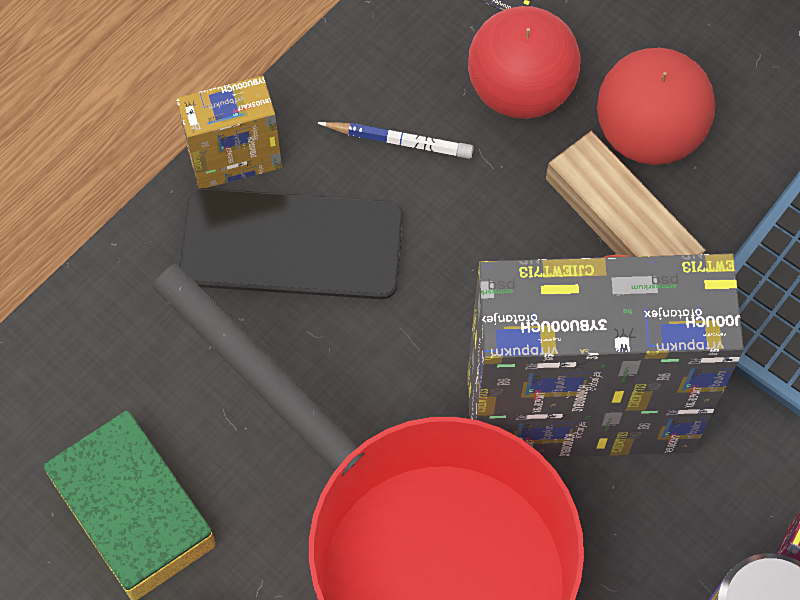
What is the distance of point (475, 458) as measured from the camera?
1.25m

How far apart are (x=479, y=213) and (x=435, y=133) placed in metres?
0.07

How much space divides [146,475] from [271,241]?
0.651 feet

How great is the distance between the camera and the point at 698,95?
1.31 metres

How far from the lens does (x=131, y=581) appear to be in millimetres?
1211

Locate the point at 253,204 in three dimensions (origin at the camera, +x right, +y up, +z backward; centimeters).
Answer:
(-10.5, 6.8, -134.3)

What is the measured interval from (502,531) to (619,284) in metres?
0.23

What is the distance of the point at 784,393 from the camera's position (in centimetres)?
128.5

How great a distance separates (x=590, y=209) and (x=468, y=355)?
135mm

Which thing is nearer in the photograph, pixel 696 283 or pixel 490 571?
pixel 696 283

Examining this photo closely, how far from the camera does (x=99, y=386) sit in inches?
51.19

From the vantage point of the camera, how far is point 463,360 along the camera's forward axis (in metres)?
1.31

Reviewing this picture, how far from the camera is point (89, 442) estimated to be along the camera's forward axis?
1245mm

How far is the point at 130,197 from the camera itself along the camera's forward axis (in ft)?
6.80

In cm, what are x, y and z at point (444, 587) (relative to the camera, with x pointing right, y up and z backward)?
(2.9, -19.0, -124.4)

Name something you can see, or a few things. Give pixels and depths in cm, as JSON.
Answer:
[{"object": "sponge", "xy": [130, 505], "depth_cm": 122.9}, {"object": "box", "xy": [230, 132], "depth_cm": 128.8}]

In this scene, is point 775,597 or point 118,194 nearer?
point 775,597

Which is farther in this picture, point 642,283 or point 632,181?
point 632,181
